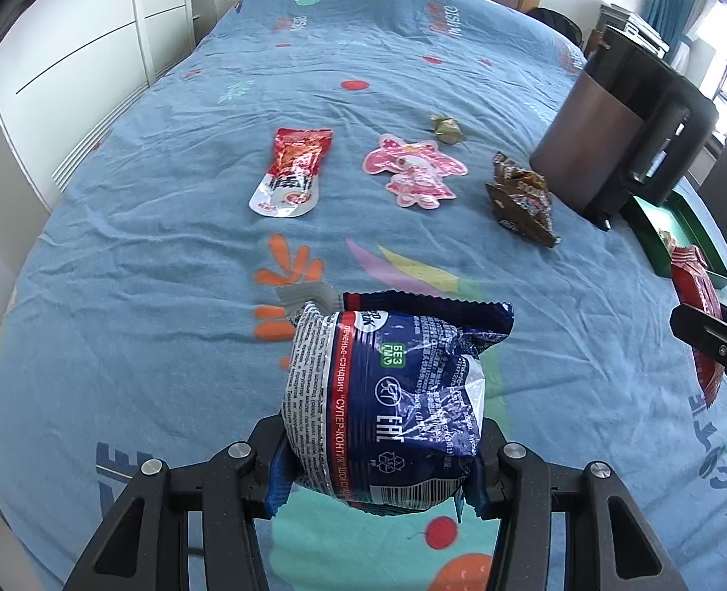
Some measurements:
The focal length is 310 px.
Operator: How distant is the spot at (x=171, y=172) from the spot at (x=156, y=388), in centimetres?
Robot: 25.0 cm
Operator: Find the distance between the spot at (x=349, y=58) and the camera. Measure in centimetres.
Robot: 48.8 cm
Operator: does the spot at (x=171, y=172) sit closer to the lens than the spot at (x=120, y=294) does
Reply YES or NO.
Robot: NO
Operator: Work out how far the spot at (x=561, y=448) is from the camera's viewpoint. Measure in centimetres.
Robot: 16.2 cm
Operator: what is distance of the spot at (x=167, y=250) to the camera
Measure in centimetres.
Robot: 23.1 cm
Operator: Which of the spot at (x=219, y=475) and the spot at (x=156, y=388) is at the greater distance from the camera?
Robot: the spot at (x=156, y=388)
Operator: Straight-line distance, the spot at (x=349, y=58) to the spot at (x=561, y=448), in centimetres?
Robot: 68.8 cm
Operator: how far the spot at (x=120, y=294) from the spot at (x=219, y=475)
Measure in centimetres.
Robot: 23.2 cm
